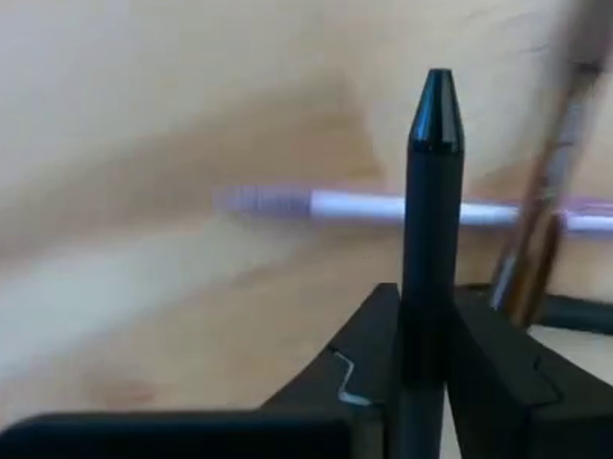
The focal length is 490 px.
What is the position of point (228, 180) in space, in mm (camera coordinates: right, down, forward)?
(-21, -14, 144)

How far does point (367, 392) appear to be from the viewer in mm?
61

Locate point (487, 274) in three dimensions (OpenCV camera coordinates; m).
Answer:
(0.056, 0.014, 0.146)

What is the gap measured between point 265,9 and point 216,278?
0.077m

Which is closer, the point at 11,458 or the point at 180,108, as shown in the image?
the point at 11,458

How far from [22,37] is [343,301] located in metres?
0.112

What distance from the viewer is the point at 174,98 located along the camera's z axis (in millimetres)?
139

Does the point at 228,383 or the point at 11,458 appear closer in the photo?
the point at 11,458

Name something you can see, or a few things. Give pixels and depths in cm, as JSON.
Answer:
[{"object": "black pen", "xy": [422, 231], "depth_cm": 8.7}]

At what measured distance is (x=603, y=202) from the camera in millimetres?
138

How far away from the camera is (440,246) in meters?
0.087

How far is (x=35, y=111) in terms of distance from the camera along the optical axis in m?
0.143

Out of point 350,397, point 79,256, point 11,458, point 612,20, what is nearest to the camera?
point 11,458

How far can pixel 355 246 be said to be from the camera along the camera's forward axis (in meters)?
0.147

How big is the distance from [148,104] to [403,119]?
0.230ft

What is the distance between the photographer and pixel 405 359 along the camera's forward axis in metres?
0.093

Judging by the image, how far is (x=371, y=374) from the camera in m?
0.066

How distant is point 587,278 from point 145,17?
0.489ft
